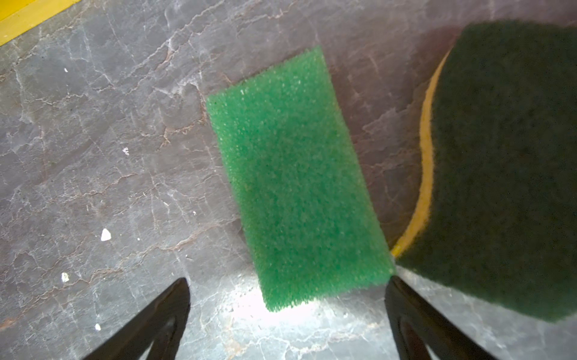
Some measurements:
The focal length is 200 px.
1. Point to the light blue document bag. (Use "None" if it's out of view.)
None
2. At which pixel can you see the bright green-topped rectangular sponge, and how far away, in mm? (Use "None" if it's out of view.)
(297, 181), 103 millimetres
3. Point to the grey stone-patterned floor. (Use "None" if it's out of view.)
(93, 140)
